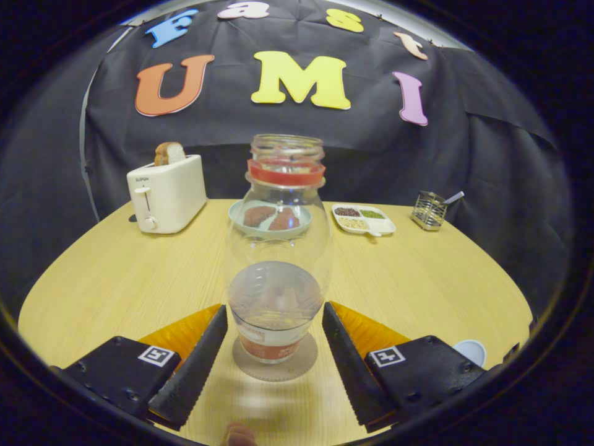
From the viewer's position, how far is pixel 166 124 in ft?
1.616

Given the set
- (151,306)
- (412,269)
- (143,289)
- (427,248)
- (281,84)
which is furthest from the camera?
(281,84)

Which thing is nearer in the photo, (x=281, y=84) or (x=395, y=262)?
(x=395, y=262)

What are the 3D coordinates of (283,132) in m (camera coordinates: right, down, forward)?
(-0.038, -0.337, 0.587)

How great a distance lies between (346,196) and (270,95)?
49.8cm

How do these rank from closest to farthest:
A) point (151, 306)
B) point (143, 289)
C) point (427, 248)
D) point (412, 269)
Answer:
1. point (151, 306)
2. point (143, 289)
3. point (412, 269)
4. point (427, 248)

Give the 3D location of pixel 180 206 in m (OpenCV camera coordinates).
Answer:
(-0.254, -0.043, 0.385)

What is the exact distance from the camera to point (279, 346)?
117mm

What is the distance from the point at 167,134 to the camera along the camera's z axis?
1.675 ft

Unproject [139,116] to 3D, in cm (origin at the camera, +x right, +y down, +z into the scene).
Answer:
(-55.8, -45.9, 44.3)

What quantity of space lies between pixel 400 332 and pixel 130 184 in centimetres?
56.5

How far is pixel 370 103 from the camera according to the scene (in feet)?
1.859

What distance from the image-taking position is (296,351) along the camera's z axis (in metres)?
0.179

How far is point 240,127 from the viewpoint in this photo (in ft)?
1.832

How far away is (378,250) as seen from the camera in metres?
0.388

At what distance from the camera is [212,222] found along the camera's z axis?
1.498ft

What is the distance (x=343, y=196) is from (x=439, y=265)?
1.489ft

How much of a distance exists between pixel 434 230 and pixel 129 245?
2.728 ft

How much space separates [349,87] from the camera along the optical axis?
0.538 metres

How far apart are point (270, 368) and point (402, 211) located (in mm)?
669

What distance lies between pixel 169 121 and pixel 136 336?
71.0cm

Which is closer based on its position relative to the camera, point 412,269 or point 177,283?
point 177,283
